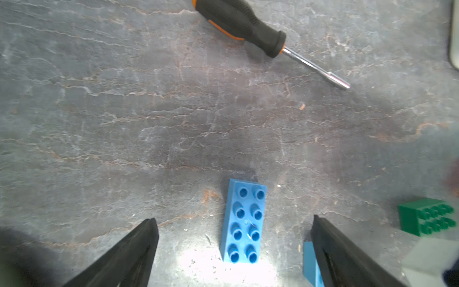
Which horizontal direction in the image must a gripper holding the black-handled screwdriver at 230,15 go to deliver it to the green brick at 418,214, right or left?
Right.

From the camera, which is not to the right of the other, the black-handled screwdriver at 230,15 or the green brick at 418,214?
The black-handled screwdriver.

